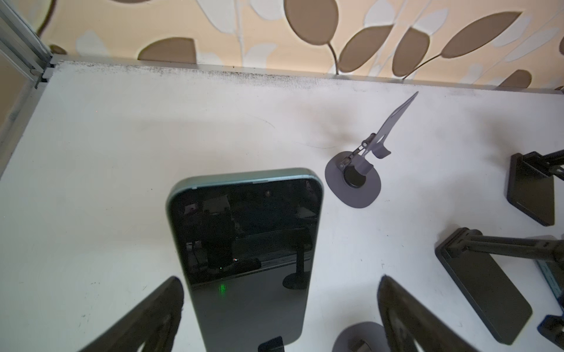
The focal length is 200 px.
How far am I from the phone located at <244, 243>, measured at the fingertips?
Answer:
2.6 centimeters
